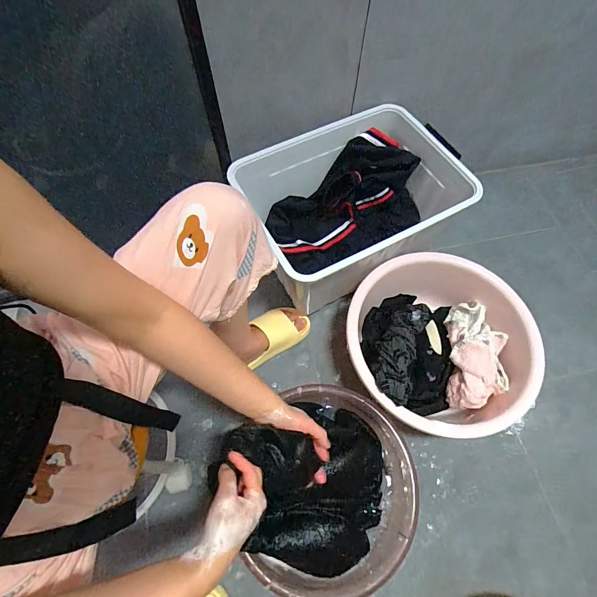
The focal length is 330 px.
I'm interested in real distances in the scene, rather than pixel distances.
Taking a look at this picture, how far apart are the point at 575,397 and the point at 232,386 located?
824 millimetres

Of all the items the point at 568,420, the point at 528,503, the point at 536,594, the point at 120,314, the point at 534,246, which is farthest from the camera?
the point at 534,246

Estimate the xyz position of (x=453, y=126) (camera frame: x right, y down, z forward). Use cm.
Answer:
(45.1, -50.0, 96.9)

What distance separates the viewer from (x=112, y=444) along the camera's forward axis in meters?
0.42

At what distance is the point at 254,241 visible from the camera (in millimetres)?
482

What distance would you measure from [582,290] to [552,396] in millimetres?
332

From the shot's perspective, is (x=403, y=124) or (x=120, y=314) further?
(x=403, y=124)

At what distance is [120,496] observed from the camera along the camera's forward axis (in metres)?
0.42

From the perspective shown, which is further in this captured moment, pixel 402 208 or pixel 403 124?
pixel 402 208

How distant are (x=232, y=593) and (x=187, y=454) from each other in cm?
25.7

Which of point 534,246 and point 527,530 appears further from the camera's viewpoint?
point 534,246

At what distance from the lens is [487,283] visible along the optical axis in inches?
28.35

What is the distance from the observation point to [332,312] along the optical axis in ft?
2.77

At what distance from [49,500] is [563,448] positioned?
0.93 m

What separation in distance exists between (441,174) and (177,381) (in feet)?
2.44

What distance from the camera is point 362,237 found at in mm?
882

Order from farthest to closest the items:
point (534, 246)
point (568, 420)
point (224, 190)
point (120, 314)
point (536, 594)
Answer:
1. point (534, 246)
2. point (568, 420)
3. point (536, 594)
4. point (224, 190)
5. point (120, 314)

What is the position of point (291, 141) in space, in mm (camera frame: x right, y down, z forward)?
(-15, -331, 703)

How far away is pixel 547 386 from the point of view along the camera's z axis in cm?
79.4

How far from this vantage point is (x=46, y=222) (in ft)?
0.89

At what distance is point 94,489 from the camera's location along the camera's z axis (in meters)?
0.39

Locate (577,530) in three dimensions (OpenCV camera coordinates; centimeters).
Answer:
(54.5, 45.3, 65.0)

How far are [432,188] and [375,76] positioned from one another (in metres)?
0.27
